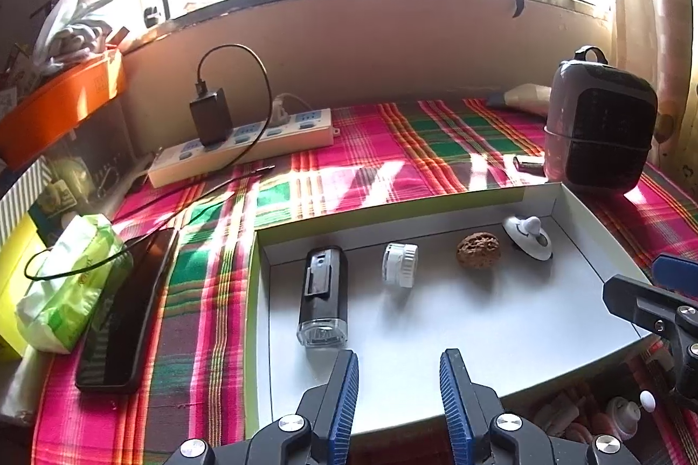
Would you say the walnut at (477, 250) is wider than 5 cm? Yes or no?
no
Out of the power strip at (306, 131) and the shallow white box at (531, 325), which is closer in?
shallow white box
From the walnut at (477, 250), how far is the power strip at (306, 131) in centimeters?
26.1
